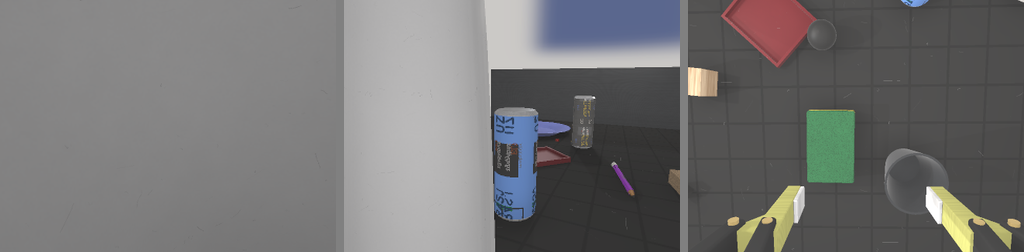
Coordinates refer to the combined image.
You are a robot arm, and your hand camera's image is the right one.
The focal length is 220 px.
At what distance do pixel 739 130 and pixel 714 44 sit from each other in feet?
0.465

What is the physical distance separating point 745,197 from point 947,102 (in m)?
0.365

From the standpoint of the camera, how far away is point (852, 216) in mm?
380

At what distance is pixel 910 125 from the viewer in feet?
1.190

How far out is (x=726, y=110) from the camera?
1.167 ft

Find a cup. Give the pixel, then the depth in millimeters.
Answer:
[912, 179], 368 millimeters

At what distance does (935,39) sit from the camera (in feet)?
1.136

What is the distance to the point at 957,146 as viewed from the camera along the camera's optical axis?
36.8cm

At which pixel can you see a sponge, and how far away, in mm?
[830,146], 337 mm

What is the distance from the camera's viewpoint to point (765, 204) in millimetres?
376

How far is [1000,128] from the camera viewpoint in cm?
36.5

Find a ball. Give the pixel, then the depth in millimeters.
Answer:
(821, 34), 302 millimeters

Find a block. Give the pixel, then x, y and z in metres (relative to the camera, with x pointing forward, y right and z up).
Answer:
(697, 82), at (0.310, -0.227, 0.063)

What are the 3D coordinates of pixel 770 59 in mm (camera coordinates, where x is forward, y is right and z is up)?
(337, -130, 103)

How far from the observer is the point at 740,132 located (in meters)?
0.360

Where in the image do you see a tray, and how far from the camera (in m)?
(768, 18), 0.336 m

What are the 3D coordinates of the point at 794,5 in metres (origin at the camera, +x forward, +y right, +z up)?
(0.334, -0.094, 0.184)

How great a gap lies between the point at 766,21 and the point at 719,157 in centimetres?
23.3

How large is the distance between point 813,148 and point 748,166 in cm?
12.3
